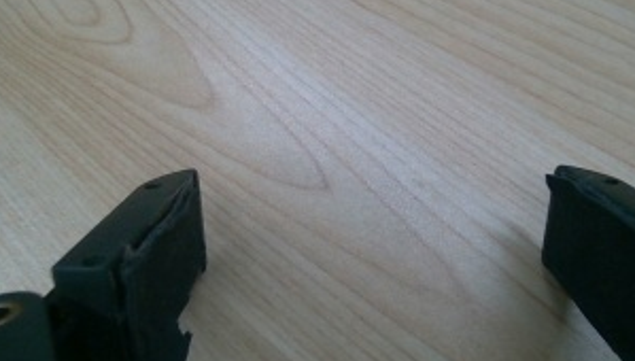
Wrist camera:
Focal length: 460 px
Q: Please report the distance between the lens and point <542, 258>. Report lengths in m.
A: 0.109 m
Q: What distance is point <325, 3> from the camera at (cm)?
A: 14.6 cm
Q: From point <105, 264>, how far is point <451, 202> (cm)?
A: 8.5 cm
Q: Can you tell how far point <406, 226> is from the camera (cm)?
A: 11.7 cm
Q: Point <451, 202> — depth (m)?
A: 0.119 m
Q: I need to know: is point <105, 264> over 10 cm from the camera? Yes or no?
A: no
